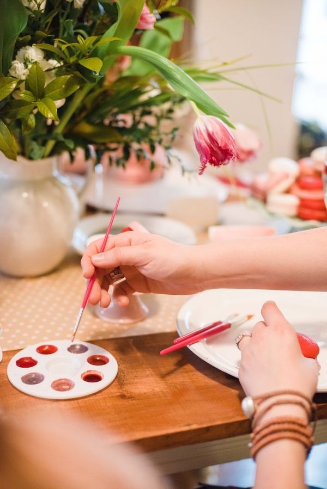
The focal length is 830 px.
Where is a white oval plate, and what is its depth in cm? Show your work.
Location: (124, 221)
Endpoints: (75, 228), (191, 228)
Span in pixels = 191 − 75 = 116 px
Physical span ≈ 18.7 cm
Depth = focal length × physical span ÷ span in pixels = 830 × 18.7 ÷ 116 = 133.8 cm
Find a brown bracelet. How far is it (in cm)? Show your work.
Location: (281, 433)
Endpoints: (250, 437), (312, 428)
Span in pixels = √((312 − 250)² + (437 − 428)²) = 63 px
Physical span ≈ 6.2 cm
Depth = focal length × physical span ÷ span in pixels = 830 × 6.2 ÷ 63 = 81.7 cm
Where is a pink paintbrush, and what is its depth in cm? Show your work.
Location: (94, 274)
Endpoints: (71, 340), (119, 197)
Span in pixels = √((119 − 71)² + (340 − 197)²) = 151 px
Physical span ≈ 17.7 cm
Depth = focal length × physical span ÷ span in pixels = 830 × 17.7 ÷ 151 = 97.3 cm
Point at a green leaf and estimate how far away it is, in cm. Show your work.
Location: (176, 79)
Endpoints: (116, 47), (230, 123)
Span in pixels = √((230 − 116)² + (123 − 47)²) = 137 px
Physical span ≈ 16.5 cm
Depth = focal length × physical span ÷ span in pixels = 830 × 16.5 ÷ 137 = 100.0 cm
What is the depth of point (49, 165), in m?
1.16
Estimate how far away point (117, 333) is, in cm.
104.2
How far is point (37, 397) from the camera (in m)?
0.89
